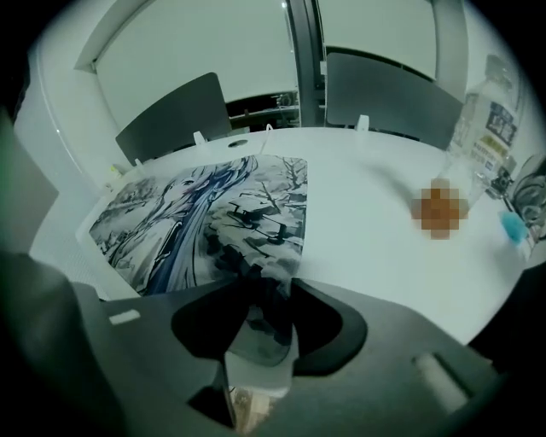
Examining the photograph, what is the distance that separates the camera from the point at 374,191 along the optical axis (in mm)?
166

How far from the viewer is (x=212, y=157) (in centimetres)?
32.3

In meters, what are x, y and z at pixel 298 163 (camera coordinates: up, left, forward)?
(0.103, -0.049, 0.238)

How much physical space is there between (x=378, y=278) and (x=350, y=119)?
1.574ft

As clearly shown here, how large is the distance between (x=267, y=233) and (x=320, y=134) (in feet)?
1.208

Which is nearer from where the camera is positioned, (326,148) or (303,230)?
(303,230)

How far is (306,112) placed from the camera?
50.3cm

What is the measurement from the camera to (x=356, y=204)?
15.5 centimetres

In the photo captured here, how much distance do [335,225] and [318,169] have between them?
12.3 cm

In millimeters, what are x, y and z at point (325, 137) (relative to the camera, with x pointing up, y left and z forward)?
(223, -148, 319)

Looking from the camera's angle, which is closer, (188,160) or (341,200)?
(341,200)

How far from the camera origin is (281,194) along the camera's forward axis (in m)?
0.160

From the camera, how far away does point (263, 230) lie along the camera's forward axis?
0.445 feet

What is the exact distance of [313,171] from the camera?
214mm

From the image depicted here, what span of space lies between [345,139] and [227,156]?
330 mm

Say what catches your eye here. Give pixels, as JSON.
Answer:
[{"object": "mat", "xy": [205, 212]}]

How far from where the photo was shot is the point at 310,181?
195 millimetres

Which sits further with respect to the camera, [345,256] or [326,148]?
[326,148]
